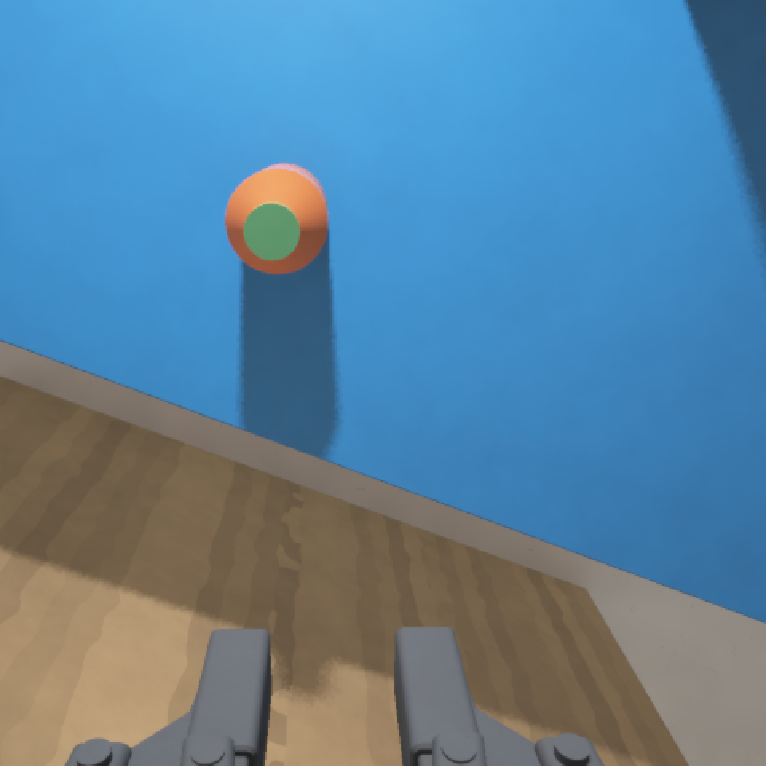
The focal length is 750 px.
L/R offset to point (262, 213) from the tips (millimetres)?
36 to the left

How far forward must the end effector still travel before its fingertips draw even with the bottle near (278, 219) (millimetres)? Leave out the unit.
299

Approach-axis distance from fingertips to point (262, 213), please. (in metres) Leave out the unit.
0.299

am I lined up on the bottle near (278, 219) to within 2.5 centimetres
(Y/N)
N

